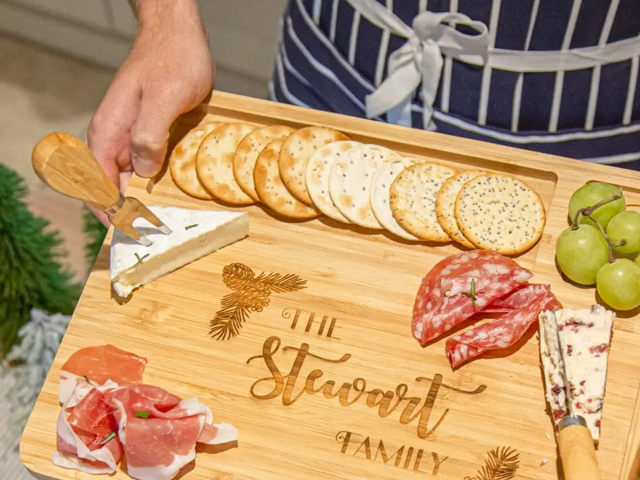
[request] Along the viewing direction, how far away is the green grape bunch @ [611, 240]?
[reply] ~0.875 m
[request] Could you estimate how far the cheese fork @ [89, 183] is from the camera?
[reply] ~0.877 m
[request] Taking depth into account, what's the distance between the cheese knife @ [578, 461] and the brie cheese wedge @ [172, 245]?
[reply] ~0.296 m
